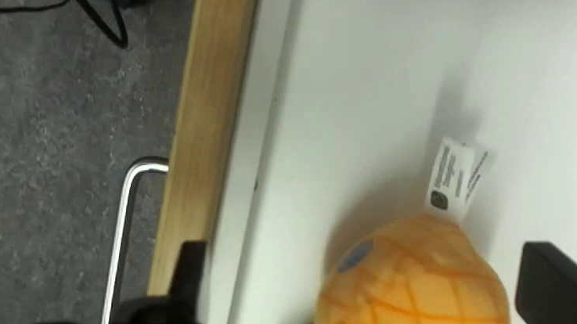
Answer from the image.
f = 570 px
What's the distance from my viewpoint to the spot at pixel (x=68, y=247)? Round it. Spell it out. one hundred three centimetres
I'd like the distance from the camera to the spot at pixel (x=497, y=192). Round it. Spell it out. thirty-two centimetres
Estimate, in the real 3D scene, the distance from the spot at pixel (x=68, y=247) to the spot at pixel (x=497, y=192). Round it. Spell it out. eighty-nine centimetres
How far back from the lens is the spot at pixel (x=32, y=246)? Round it. Spell it out. one hundred three centimetres
camera to the spot at pixel (x=221, y=192) distance pls
Round it. Spell it out. twenty centimetres
Who's farther from the camera here, the spot at pixel (x=5, y=117) or the spot at pixel (x=325, y=153)? the spot at pixel (x=5, y=117)
Please tell me the depth of the spot at pixel (x=91, y=136) as seen from the camera. Round it. Spell it out. ninety-nine centimetres
I'd like to know the distance between the spot at pixel (x=325, y=153) and the spot at pixel (x=91, y=136). Round it. Spell it out. seventy-seven centimetres
